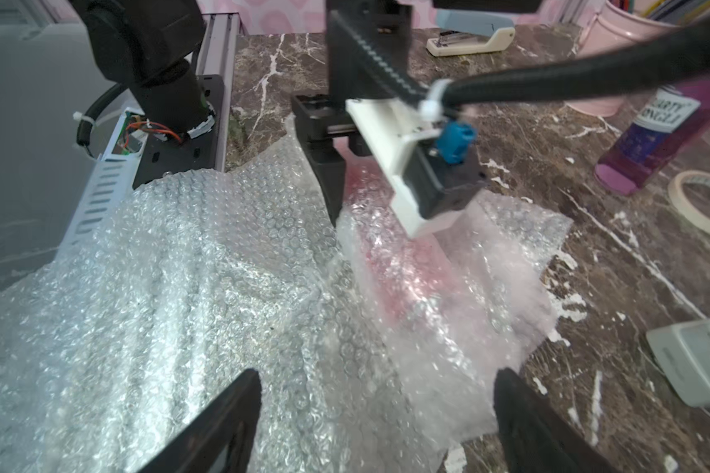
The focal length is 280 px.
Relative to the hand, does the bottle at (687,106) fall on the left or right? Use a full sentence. With respect to the fingers, the bottle at (687,106) is located on the right.
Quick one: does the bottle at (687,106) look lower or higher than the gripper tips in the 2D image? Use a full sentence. In the 2D image, the bottle at (687,106) appears higher than the gripper tips.
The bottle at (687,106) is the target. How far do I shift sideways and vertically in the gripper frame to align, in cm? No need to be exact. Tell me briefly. Move 27 cm right and 7 cm up.
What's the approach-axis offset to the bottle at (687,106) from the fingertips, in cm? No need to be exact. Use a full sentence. In the pointing direction, the distance still to close between the jaws and the bottle at (687,106) is 20 cm.
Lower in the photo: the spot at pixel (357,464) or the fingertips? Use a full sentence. In the photo, the spot at pixel (357,464) appears lower than the fingertips.
